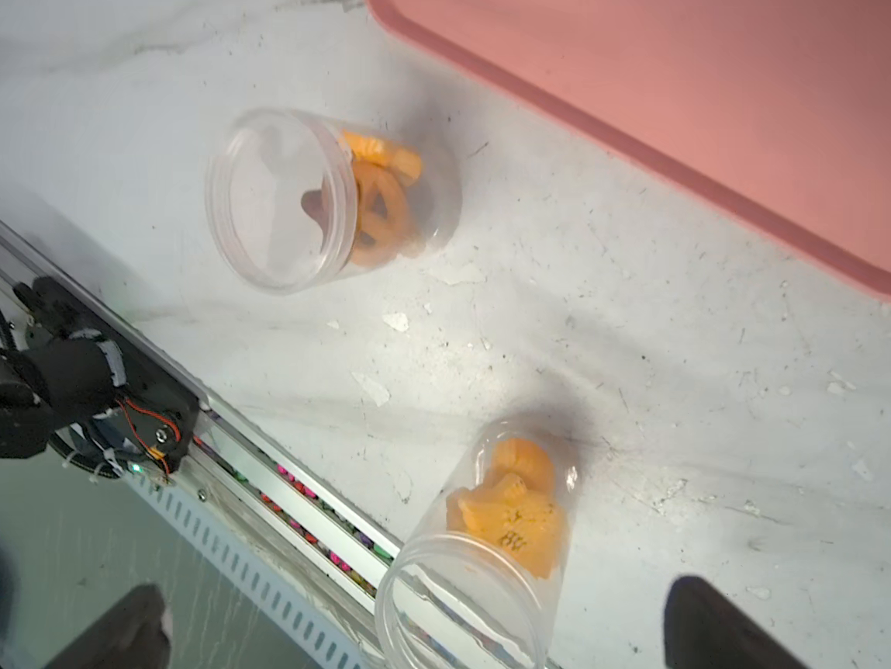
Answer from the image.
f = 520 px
- In a sideways sweep starting at the far left edge of the camera view, does the gripper line up with the translucent lid located at (278,192) after or before its current spot? Return JSON.
- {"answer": "before"}
- Does moving the translucent lid located at (278,192) to the image centre require decreasing its x-coordinate? Return JSON.
- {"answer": "no"}
- Sorting the image centre and the pink tray located at (682,1) by x ascending, which comes first, the centre or the object? Return JSON.
- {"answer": "the centre"}
